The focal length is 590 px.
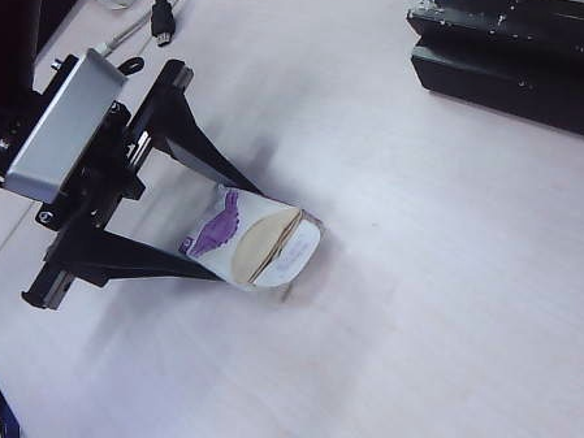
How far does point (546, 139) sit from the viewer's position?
280mm

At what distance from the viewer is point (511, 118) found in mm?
297

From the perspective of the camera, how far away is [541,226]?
0.859 feet

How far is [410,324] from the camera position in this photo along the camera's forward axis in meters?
0.280

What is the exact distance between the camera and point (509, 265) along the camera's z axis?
0.864 ft

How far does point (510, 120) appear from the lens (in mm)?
297

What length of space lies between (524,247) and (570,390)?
6.6 centimetres

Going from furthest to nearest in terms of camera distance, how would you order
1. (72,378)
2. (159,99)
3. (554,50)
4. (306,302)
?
(72,378), (159,99), (306,302), (554,50)

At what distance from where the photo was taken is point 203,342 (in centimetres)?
35.6

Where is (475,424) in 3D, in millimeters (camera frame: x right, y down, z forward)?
(77, 86, 242)

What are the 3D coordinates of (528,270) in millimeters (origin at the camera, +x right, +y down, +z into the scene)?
(106, 23, 257)

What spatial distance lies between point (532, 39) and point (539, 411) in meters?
0.159

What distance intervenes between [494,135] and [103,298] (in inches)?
11.39

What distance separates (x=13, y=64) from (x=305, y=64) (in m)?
0.185

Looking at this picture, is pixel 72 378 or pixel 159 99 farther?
pixel 72 378

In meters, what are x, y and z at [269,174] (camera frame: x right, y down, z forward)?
(-0.014, -0.029, 0.387)

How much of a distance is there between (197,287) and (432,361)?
170 mm

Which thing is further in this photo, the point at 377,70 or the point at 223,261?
the point at 377,70

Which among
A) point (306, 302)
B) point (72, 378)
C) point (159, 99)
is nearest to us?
point (306, 302)

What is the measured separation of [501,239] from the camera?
0.890ft

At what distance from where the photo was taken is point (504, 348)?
24.8cm

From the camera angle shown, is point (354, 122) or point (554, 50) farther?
point (354, 122)

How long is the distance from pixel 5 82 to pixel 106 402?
19.8 cm
